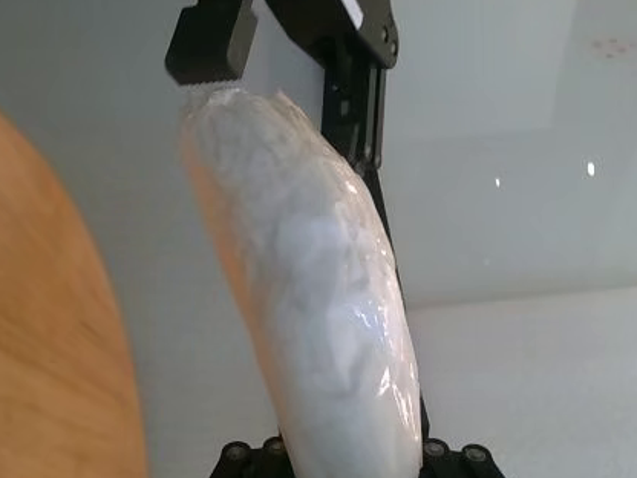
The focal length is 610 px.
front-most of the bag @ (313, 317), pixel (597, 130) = The bag @ (313, 317)
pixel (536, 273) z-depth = 31 in
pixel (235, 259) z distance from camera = 6 in
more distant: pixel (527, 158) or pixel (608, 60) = Pixel (608, 60)
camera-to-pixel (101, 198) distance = 40 in
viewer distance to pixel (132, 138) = 44 in
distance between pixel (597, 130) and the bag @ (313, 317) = 40 in
